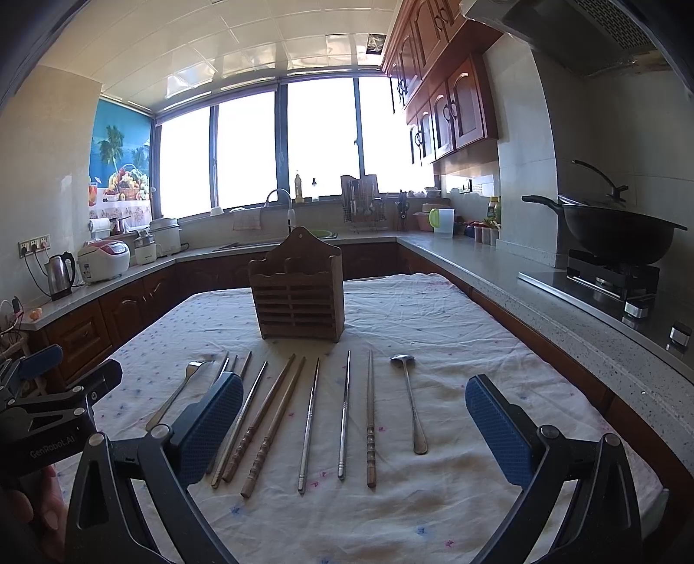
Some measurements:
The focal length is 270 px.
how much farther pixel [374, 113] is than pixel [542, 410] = 1686 mm
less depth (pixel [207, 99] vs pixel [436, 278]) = pixel [436, 278]
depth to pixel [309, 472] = 193 mm
